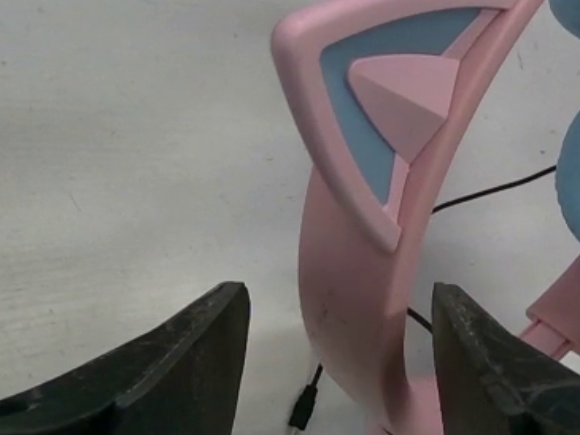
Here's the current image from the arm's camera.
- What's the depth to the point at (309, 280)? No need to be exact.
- 5in
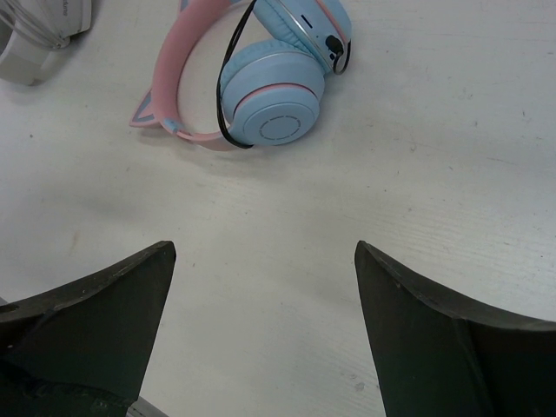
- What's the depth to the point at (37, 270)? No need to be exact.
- 16in
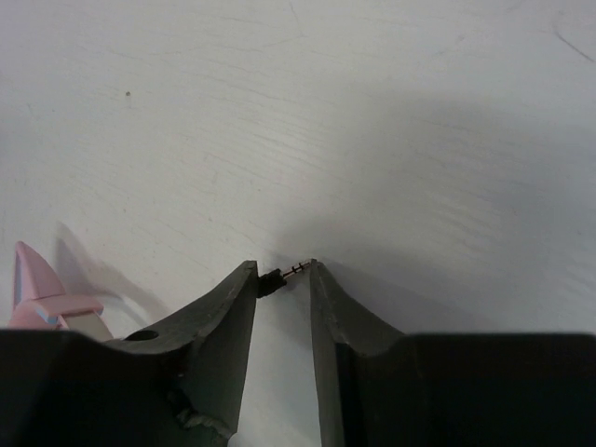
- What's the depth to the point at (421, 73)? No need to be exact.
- 5in
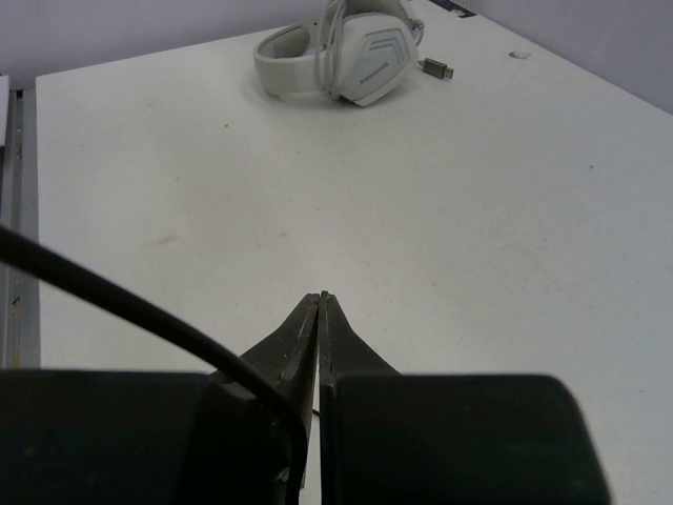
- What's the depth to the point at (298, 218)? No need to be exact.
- 15in
